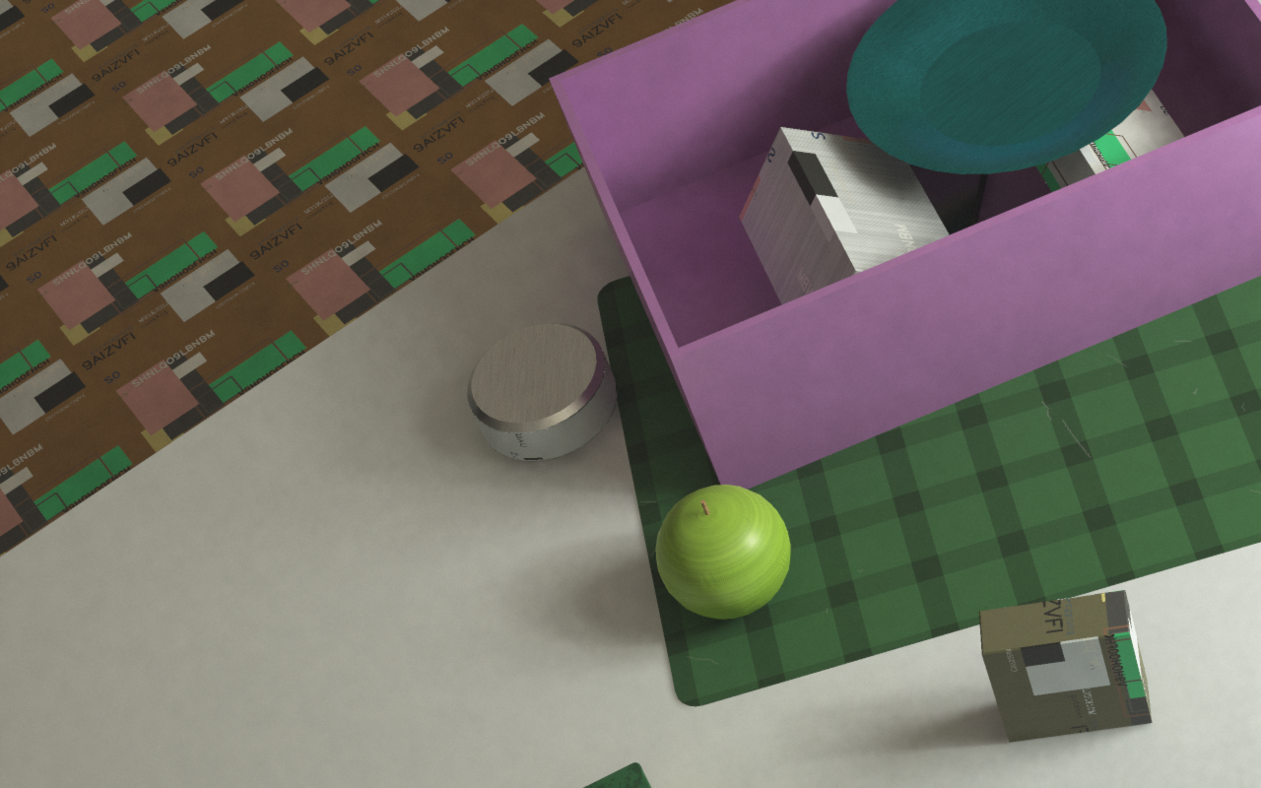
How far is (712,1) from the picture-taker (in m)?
2.963

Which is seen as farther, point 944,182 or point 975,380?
point 944,182

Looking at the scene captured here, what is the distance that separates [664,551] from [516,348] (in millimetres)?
215

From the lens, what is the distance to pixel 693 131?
1.756 m

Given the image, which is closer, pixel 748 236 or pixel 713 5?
pixel 748 236

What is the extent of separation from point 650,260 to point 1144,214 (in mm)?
335

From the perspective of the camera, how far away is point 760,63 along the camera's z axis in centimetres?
173.5

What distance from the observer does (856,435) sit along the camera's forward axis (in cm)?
160.4

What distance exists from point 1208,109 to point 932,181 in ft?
0.558

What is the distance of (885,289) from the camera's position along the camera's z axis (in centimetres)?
153.2

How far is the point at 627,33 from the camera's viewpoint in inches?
116.81

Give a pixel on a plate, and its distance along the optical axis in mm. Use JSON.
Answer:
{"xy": [1002, 79], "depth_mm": 1648}

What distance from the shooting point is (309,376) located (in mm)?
1770

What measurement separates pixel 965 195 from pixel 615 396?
243 millimetres

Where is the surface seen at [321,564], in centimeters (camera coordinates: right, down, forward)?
(-18.1, 10.0, 166.2)

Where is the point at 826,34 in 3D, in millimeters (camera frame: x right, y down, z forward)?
(120, -220, 1734)

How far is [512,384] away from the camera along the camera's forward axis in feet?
5.460

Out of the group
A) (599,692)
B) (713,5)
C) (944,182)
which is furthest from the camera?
(713,5)
